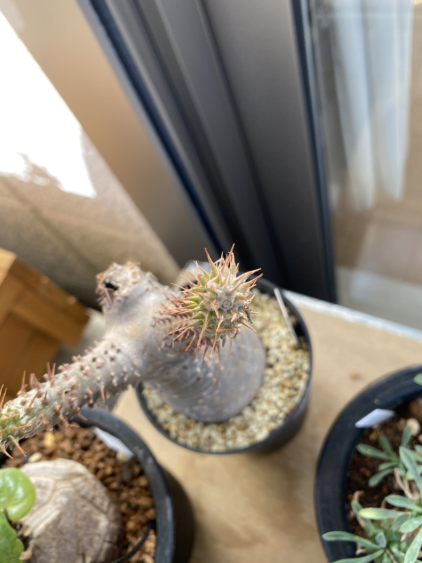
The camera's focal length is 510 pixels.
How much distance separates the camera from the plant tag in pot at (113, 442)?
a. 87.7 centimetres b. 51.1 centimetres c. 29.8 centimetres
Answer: c
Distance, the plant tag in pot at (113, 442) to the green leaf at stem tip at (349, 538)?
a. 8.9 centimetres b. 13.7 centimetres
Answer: b
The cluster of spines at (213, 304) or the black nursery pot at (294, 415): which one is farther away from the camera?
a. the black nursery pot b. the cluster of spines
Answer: a
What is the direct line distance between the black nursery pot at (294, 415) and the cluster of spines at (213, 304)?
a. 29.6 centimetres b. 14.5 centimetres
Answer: b
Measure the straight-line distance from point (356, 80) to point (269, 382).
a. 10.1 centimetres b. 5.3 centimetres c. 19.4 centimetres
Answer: c
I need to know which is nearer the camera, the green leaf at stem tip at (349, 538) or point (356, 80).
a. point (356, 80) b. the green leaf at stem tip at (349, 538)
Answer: b
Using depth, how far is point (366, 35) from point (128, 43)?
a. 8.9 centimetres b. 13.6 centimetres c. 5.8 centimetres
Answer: b
